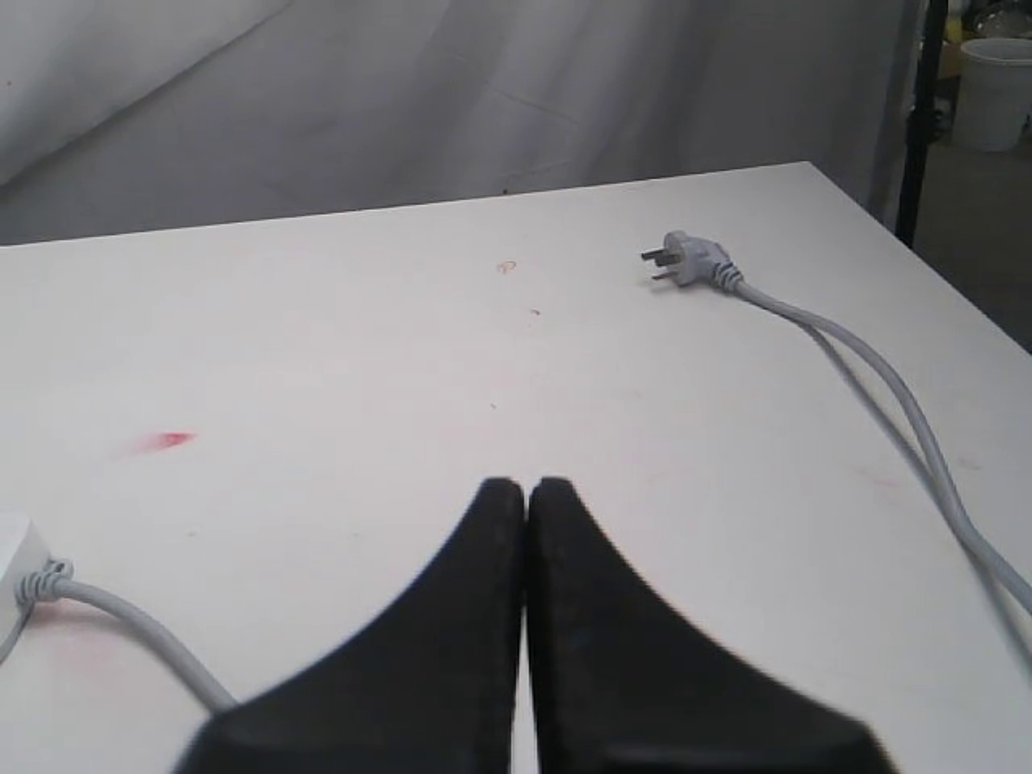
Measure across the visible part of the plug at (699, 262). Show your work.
Actual span ≈ 5.9 cm
Edge pixels: (651, 250), (740, 274)
Apparent span = sqrt((740 - 651)^2 + (274 - 250)^2) = 92 px
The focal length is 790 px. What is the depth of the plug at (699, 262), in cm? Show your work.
Depth = focal length * actual span / apparent span = 790 * 5.9 / 92 = 50.7 cm
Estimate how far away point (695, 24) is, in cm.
88.8
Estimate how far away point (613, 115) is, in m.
0.93
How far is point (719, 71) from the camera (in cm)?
91.7
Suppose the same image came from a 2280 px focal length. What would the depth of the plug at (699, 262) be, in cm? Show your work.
Depth = focal length * actual span / apparent span = 2280 * 5.9 / 92 = 146.2 cm
